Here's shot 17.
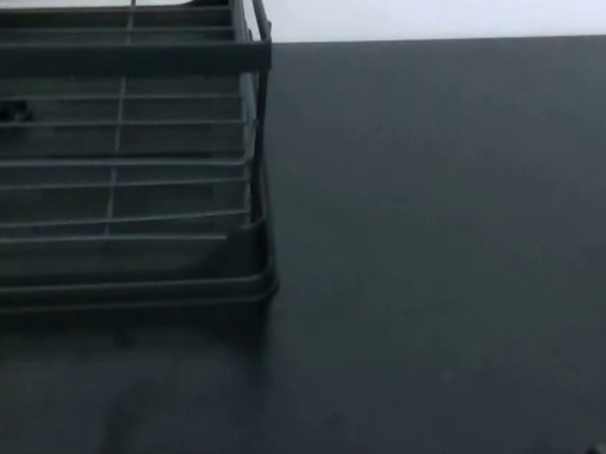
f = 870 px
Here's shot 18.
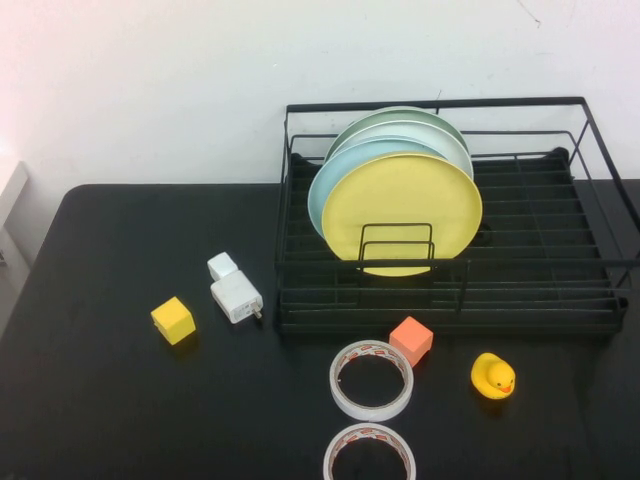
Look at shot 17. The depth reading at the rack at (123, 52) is 13.7 in.
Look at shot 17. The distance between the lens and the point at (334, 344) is 16.0 in.
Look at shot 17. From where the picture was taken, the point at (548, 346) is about 16.3 in away.
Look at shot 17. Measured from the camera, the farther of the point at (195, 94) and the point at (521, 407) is the point at (195, 94).
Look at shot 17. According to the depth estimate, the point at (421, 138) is 21.5 in from the camera.
